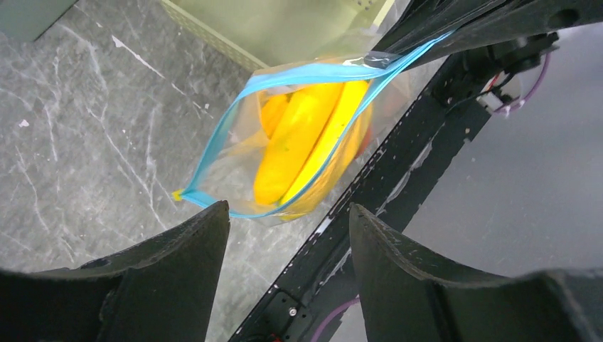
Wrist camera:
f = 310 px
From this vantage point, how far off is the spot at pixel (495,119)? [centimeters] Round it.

55 cm

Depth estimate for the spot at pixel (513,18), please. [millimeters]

125 mm

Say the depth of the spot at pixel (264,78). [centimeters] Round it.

15 cm

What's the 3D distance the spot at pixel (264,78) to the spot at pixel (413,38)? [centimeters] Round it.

8 cm

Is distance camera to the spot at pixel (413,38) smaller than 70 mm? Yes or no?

no

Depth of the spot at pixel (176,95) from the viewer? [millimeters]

473 mm

